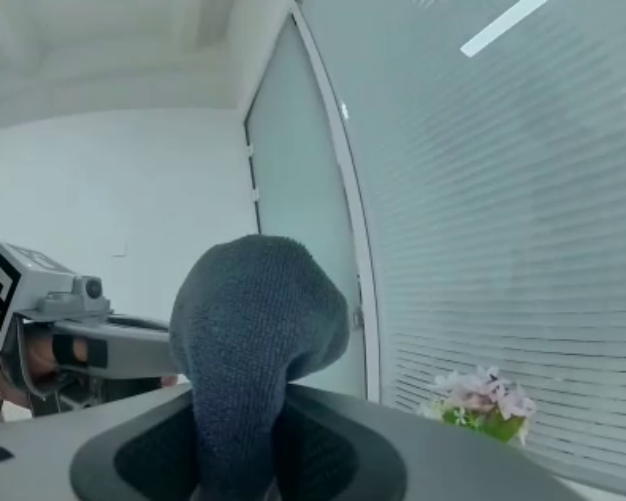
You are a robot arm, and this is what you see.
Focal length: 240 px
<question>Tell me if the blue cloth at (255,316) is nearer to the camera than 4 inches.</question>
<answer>yes</answer>
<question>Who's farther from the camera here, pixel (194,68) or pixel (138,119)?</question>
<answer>pixel (194,68)</answer>
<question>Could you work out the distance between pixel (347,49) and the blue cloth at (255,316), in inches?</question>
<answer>35.4 inches</answer>
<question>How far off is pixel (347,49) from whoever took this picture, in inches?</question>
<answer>26.3 inches</answer>
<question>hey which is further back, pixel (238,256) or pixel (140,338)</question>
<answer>pixel (140,338)</answer>
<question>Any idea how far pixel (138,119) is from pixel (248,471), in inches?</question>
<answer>76.4 inches</answer>
